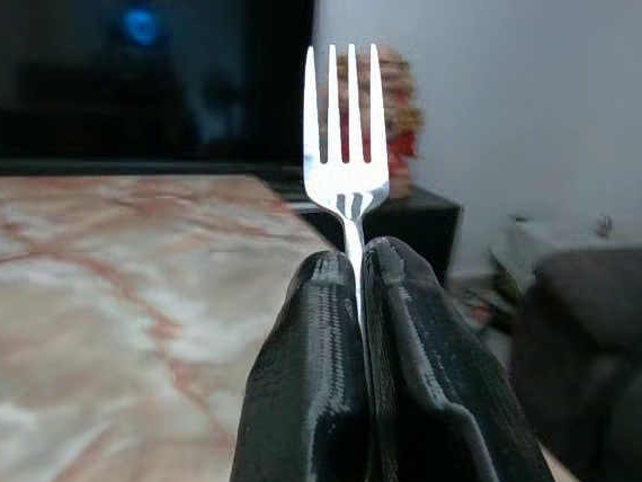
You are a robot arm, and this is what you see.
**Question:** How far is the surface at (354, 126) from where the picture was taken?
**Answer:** around 13.8 cm

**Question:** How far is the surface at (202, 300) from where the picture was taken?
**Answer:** around 38.9 cm

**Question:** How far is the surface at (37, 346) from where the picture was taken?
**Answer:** around 31.2 cm

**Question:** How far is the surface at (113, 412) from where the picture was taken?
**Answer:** around 25.9 cm

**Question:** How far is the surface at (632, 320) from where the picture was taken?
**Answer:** around 87.4 cm

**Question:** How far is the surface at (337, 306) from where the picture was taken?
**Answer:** around 7.2 cm

